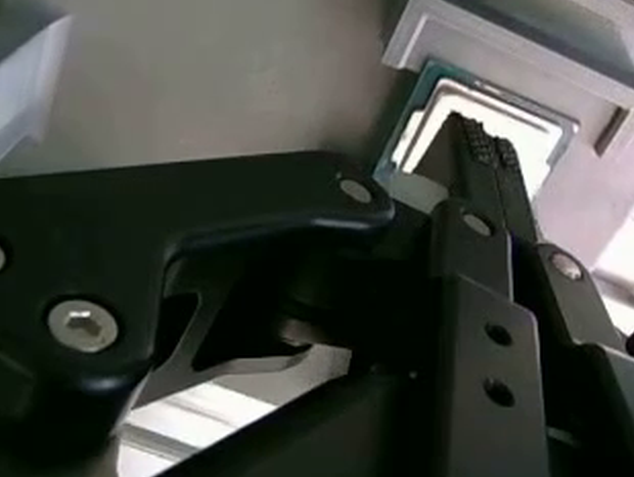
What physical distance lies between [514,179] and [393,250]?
0.155 feet

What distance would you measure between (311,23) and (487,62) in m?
0.040

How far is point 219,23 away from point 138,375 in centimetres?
12.5

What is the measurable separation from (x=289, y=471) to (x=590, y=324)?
58 millimetres

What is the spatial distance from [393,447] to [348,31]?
12.1cm

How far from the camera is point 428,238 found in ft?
0.388

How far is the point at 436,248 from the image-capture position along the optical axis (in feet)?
0.375

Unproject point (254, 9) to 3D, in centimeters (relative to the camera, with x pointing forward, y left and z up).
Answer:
(18.1, 1.4, 5.1)

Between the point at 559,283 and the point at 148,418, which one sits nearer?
the point at 559,283

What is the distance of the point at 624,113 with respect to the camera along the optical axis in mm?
172

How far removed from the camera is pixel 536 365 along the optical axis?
0.090m

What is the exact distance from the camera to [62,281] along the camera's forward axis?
8.0 cm

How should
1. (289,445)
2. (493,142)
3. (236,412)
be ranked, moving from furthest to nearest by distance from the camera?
(236,412) → (493,142) → (289,445)

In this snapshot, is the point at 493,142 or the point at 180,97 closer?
the point at 493,142

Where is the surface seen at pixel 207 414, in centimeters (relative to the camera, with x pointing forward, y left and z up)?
(26.3, 3.4, -5.6)

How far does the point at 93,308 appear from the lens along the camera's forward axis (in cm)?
7.9

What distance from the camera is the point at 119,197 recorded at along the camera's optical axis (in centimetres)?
9.5

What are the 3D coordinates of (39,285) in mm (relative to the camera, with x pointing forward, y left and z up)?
(79, 26, -4)

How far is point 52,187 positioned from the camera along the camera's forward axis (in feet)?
0.305

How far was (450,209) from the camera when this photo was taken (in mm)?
125

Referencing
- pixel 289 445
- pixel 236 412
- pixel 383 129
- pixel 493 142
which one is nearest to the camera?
pixel 289 445

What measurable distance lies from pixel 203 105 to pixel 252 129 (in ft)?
0.042

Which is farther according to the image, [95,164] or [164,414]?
[164,414]
